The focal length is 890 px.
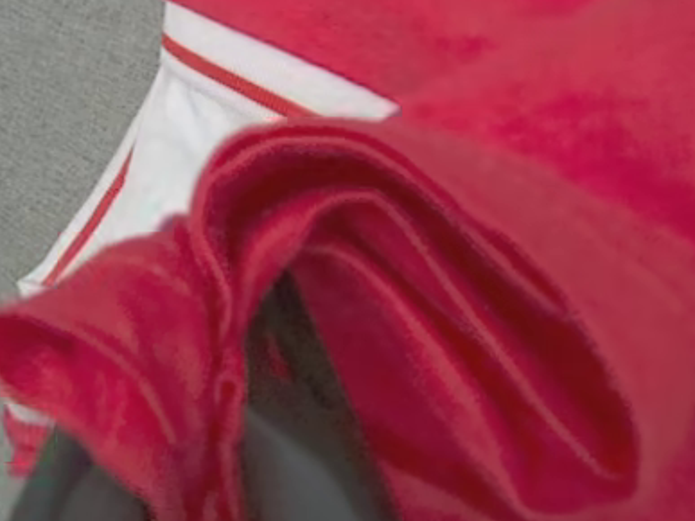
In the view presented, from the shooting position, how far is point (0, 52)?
245 mm

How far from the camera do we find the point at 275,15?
17.9 centimetres

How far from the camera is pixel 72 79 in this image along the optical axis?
0.231m

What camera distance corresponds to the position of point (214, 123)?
0.189 metres
